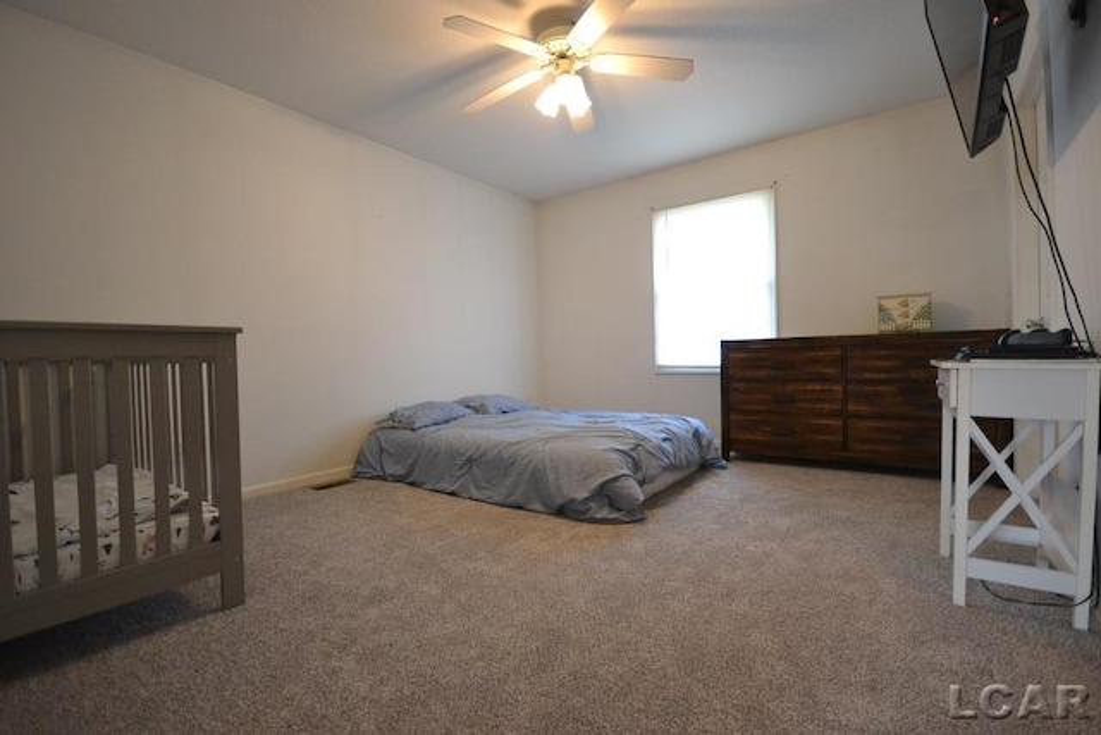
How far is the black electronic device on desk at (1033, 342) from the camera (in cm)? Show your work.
Opposite edges: (955, 354), (1092, 352)
Physical span ≈ 40.0 cm
Span in the image = sqrt((1092 - 955)^2 + (354 - 352)^2) = 137 px
Focal length ≈ 480 px
Distance from the camera = focal length * physical span / span in the image = 480 * 40.0 / 137 = 140.1 cm
